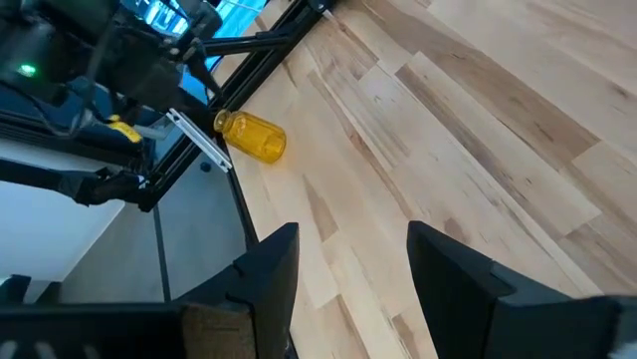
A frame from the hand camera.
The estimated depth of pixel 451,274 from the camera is 0.08m.
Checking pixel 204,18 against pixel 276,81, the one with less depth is pixel 204,18.
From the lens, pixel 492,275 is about 0.07m away.
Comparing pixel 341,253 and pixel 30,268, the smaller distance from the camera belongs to pixel 341,253.
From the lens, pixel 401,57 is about 0.45m away.
